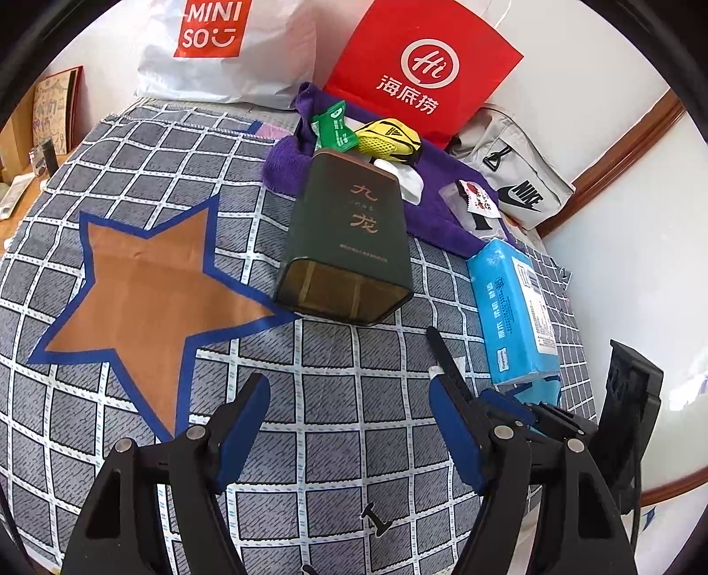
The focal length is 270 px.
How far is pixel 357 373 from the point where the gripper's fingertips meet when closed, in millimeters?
61

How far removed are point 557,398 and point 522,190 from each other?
0.39 meters

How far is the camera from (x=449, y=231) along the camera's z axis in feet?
0.90

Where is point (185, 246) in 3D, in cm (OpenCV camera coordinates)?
(-11.9, -4.5, 16.8)

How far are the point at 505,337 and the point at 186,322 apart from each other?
279 millimetres

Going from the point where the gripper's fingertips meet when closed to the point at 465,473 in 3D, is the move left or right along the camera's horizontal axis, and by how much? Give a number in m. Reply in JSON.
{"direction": "right", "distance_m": 0.037}

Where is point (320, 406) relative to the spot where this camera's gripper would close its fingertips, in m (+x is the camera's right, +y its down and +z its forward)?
(-0.019, 0.029, 0.037)

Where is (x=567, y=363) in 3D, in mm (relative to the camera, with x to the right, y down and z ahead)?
(393, 102, 369)

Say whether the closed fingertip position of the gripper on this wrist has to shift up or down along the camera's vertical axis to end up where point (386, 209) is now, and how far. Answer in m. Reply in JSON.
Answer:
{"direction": "up", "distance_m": 0.105}

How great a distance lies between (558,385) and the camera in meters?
0.30

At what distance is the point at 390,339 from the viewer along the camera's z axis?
21.5 cm

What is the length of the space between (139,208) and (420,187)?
27.3cm

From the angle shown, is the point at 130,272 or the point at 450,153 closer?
the point at 130,272

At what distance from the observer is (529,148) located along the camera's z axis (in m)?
0.36

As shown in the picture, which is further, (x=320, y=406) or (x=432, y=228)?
(x=432, y=228)

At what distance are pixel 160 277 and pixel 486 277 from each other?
31.3 centimetres

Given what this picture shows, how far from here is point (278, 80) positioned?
241 mm

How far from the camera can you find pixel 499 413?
0.19 metres

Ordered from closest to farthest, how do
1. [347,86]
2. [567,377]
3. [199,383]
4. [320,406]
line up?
1. [199,383]
2. [320,406]
3. [347,86]
4. [567,377]

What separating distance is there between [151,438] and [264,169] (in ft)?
0.74

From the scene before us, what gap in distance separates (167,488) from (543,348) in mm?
333

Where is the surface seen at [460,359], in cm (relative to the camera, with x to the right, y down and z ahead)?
(10.6, 4.9, 24.2)

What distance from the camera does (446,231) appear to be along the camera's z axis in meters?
0.27

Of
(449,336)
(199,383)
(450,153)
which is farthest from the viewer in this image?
(450,153)

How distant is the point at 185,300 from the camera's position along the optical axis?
0.15 metres

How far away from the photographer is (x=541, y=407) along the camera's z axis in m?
0.20

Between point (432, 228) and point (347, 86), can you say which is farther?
point (347, 86)
